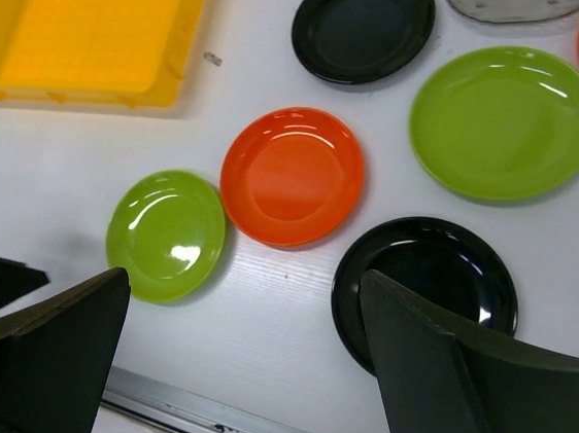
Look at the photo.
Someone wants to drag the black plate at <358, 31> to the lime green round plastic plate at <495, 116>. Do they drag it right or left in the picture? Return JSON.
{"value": "right"}
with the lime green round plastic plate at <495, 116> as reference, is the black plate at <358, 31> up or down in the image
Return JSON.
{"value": "up"}
